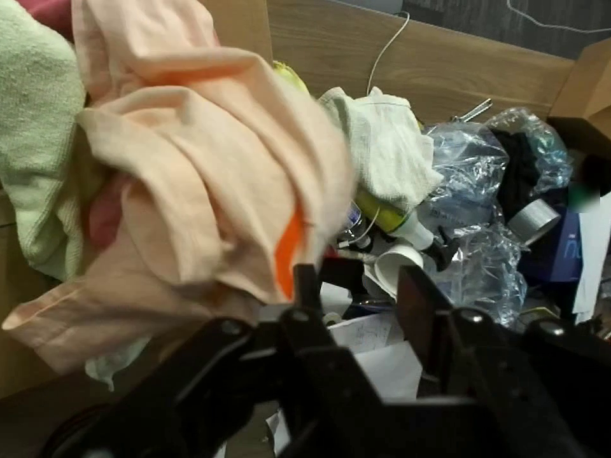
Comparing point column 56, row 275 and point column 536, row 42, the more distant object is point column 536, row 42.
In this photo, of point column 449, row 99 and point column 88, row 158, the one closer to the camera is point column 88, row 158.
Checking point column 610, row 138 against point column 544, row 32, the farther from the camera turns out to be point column 544, row 32.
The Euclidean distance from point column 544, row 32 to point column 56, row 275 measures 262.5cm.
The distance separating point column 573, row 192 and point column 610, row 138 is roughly 14.1cm.
